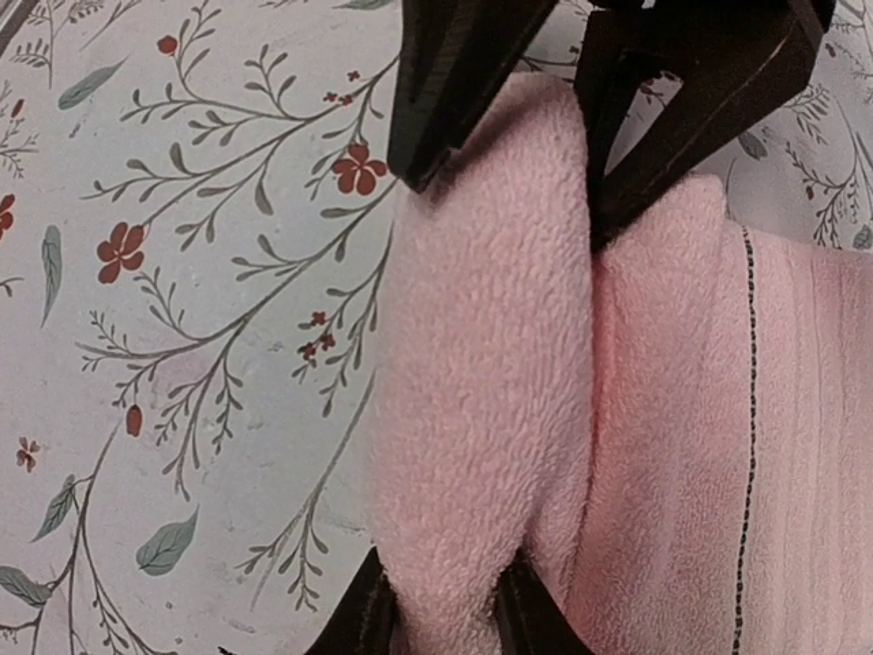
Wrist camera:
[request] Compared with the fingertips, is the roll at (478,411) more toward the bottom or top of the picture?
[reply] top
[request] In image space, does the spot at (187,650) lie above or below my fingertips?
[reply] below
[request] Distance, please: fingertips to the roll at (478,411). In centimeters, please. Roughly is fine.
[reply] approx. 4 cm
